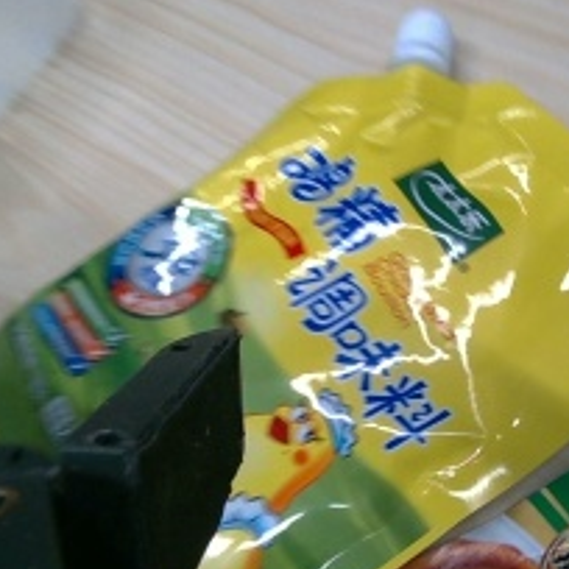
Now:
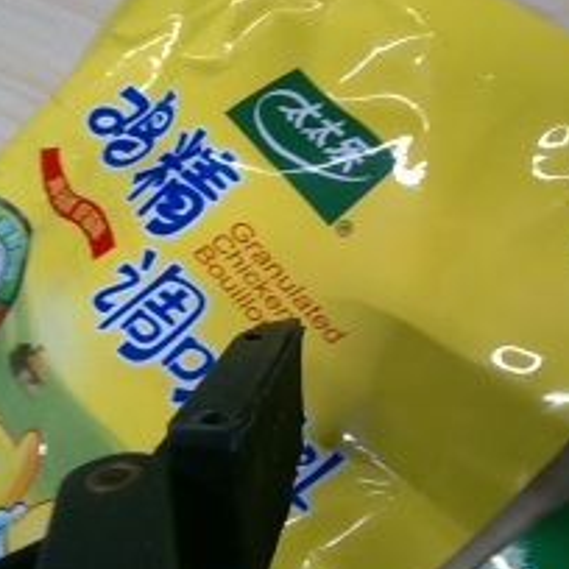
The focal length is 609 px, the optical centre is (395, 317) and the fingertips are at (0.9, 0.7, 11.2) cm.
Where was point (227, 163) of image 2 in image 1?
[392, 212]
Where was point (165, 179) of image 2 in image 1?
[346, 216]
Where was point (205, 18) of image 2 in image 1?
[376, 116]
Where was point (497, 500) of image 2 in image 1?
[546, 454]
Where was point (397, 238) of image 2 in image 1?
[499, 279]
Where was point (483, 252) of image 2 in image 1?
[557, 295]
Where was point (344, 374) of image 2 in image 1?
[455, 360]
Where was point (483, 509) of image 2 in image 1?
[537, 458]
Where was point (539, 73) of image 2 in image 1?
out of view
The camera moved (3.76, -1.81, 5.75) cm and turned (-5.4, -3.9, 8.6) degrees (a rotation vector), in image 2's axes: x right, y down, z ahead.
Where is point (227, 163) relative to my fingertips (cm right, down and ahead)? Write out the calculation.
Same point in image 1: (392, 212)
Lens distortion: small
Corrected for the turn = (392, 212) rotated by (5.4, 3.9, -8.6) degrees = (413, 150)
Parallax in x = 413 − 227 = 186 px
Pixels from centre = 413 − 395 = 18 px
Depth = (focal length × move right − pixels from centre × move ahead) / parallax = (609 × 3.76 − 18 × 5.75) / 186 = (2289.84 − 103.5) / 186 = 2186.34 / 186 = 11.8 cm
Right of the camera = (x − centre x) × depth / focal length = (227 − 395) × 11.8 / 609 = -3.3 cm
Down from the camera = (y − centre y) × depth / focal length = (163 − 317) × 11.8 / 609 = -3.0 cm
Offset = (right, down, depth) − fingertips = (-3.3, -3.0, 11.8) − (0.9, 0.7, 11.2) = (-4.2, -3.7, 0.6) cm
Would the fingertips close on that exact spot? no
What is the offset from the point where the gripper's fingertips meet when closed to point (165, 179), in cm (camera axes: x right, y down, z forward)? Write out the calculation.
Same point in image 1: (346, 216)
Lens distortion: small
Corrected for the turn = (346, 216) rotated by (5.4, 3.9, -8.6) degrees = (368, 162)
Parallax in x = 368 − 165 = 203 px
Pixels from centre = 368 − 395 = -27 px
Depth = (focal length × move right − pixels from centre × move ahead) / parallax = (609 × 3.76 − (-27) × 5.75) / 203 = (2289.84 − (-155.25)) / 203 = 2445.09 / 203 = 12.0 cm
Right of the camera = (x − centre x) × depth / focal length = (165 − 395) × 12.0 / 609 = -4.5 cm
Down from the camera = (y − centre y) × depth / focal length = (179 − 317) × 12.0 / 609 = -2.7 cm
Offset = (right, down, depth) − fingertips = (-4.5, -2.7, 12.0) − (0.9, 0.7, 11.2) = (-5.4, -3.4, 0.8) cm
Would the fingertips close on that exact spot? no
